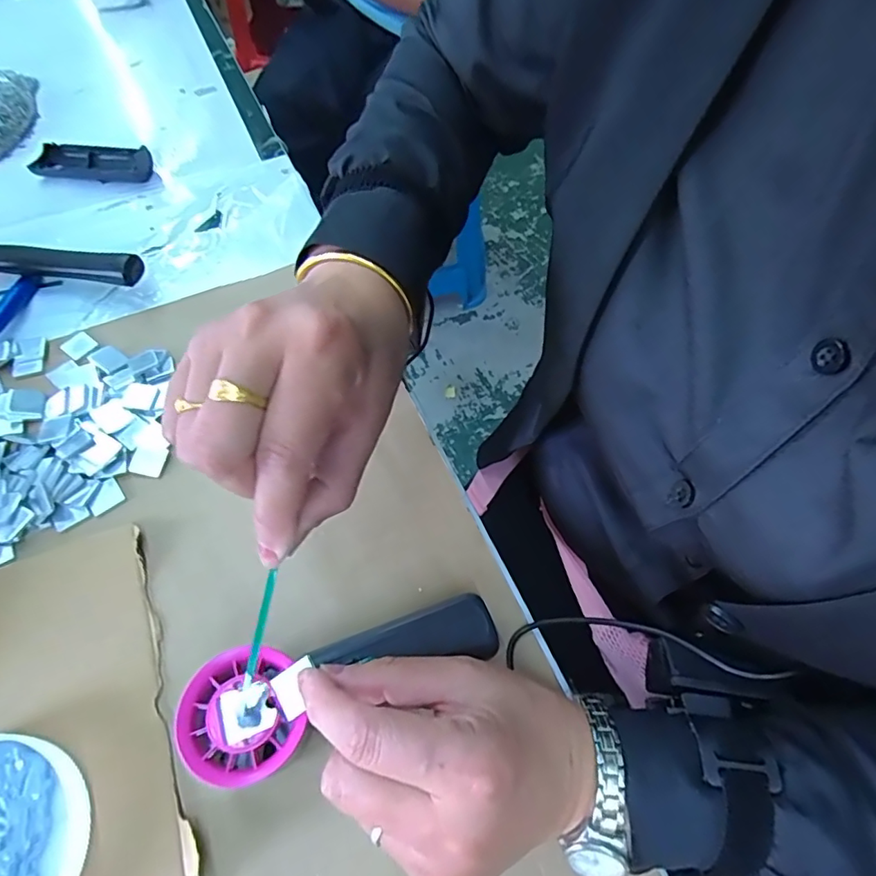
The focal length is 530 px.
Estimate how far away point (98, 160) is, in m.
0.490
